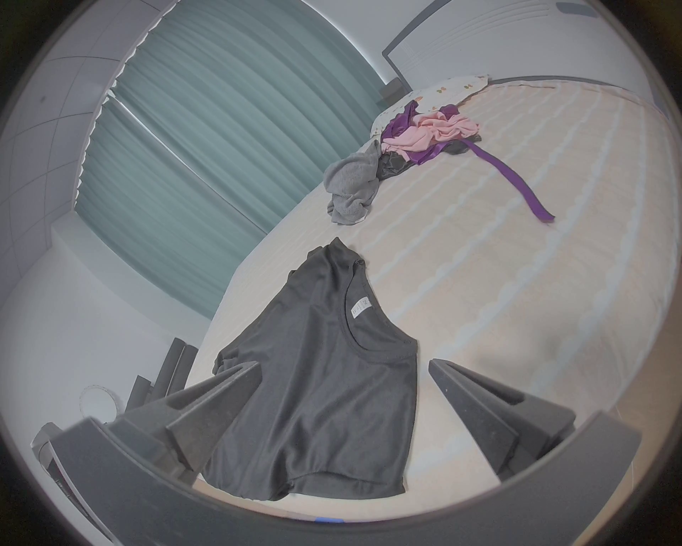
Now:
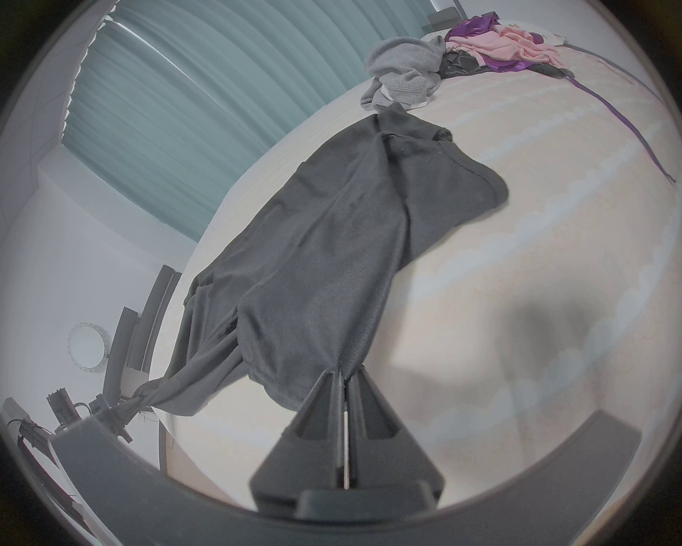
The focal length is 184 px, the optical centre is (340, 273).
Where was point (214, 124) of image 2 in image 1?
[216, 212]
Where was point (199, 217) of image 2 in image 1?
[207, 293]
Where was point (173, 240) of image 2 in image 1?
[183, 315]
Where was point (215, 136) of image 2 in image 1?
[218, 222]
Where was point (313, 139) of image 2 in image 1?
[298, 240]
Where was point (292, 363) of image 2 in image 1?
[293, 394]
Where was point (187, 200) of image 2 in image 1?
[195, 278]
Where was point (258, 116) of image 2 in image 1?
[253, 204]
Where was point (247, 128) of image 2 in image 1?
[245, 215]
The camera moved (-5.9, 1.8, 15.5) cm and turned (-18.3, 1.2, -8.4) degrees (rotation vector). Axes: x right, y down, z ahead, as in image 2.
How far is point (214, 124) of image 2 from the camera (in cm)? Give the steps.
Match in image 1: (216, 212)
Lens distortion: too large to triangulate
Depth by eye ≈ 103.9 cm
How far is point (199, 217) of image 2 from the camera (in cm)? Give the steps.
Match in image 1: (207, 293)
Lens distortion: too large to triangulate
Depth by eye ≈ 177.9 cm
